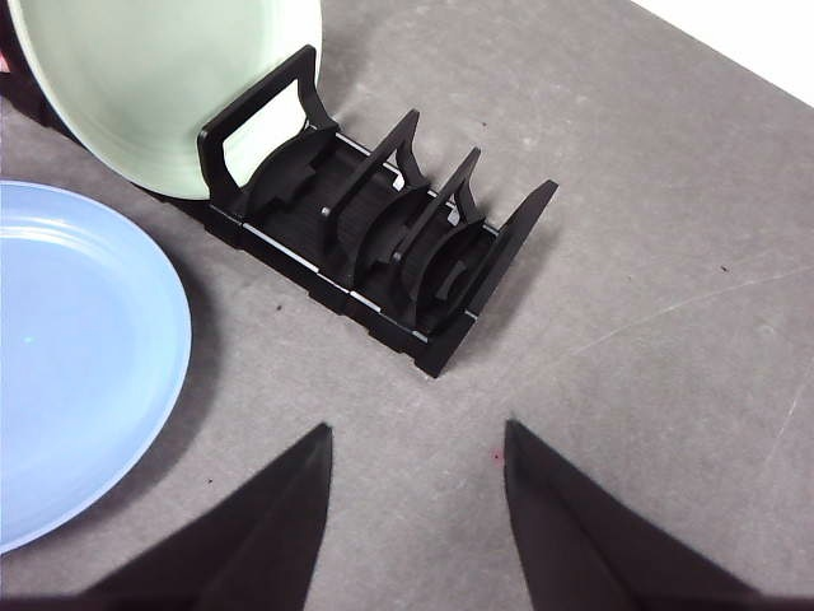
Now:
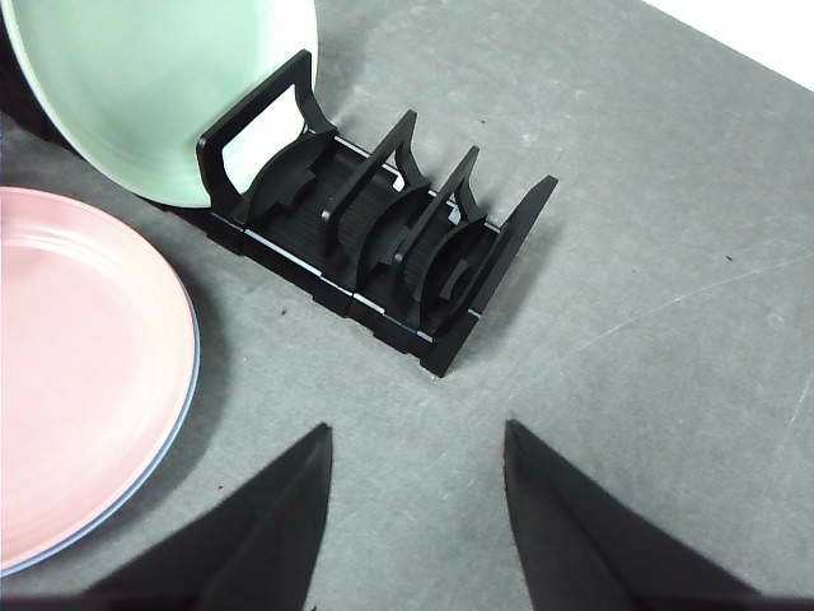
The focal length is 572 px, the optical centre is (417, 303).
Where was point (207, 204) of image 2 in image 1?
[206, 196]
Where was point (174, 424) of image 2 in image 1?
[164, 416]
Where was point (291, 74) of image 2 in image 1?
[295, 69]
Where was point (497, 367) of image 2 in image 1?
[491, 369]
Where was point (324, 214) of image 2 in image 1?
[324, 210]
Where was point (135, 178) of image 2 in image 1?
[135, 168]
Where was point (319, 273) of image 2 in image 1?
[317, 269]
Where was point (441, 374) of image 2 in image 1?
[435, 375]
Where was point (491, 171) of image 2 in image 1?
[491, 173]
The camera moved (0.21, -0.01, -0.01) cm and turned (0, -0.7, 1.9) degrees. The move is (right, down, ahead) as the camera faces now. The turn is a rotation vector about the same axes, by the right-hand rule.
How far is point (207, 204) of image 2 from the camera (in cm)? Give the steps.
In image 1: (206, 196)
Lens distortion: small
Corrected for the turn = (206, 196) rotated by (0, 0.7, -1.9) degrees = (210, 203)
Shift in x = 210 - 207 = 3 px, too small to triangulate
Depth by eye ≈ 33.5 cm
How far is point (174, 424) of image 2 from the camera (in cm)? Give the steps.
In image 1: (164, 416)
Lens distortion: small
Corrected for the turn = (164, 416) rotated by (0, 0.7, -1.9) degrees = (176, 424)
Shift in x = 176 - 174 = 2 px, too small to triangulate
Depth by eye ≈ 28.1 cm
